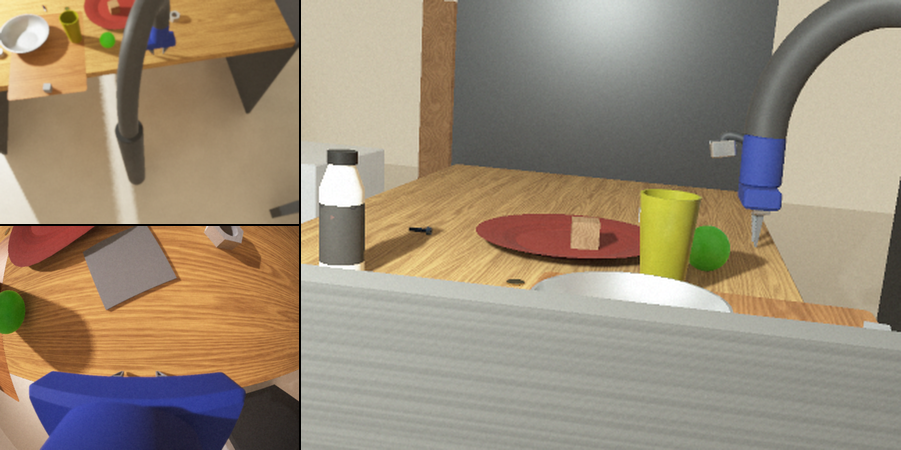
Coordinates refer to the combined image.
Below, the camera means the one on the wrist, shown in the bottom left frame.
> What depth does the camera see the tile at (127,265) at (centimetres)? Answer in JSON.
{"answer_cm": 10.9}
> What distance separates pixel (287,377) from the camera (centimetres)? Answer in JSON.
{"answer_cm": 80.5}
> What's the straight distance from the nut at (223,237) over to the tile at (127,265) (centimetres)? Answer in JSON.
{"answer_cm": 10.1}
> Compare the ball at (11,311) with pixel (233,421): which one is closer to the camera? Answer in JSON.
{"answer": "pixel (233,421)"}
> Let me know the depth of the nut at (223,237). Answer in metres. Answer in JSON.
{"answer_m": 0.086}
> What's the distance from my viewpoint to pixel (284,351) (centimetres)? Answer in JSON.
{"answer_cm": 12.7}
